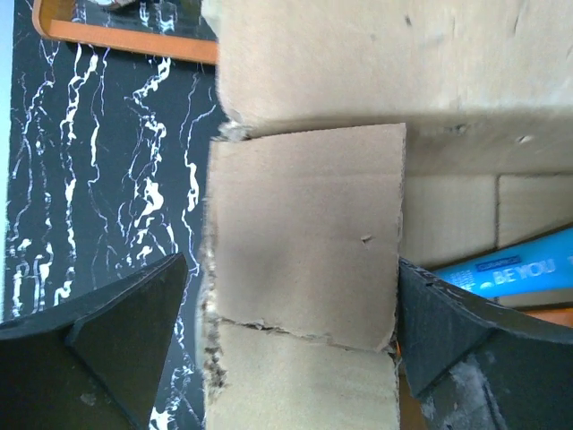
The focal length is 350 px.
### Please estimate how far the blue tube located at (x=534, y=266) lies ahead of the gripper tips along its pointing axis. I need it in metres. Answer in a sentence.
Looking down the gripper's axis, the fingertips are behind the blue tube located at (x=534, y=266) by 0.058 m.

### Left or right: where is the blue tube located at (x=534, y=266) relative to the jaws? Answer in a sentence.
The blue tube located at (x=534, y=266) is positioned to the gripper's right.

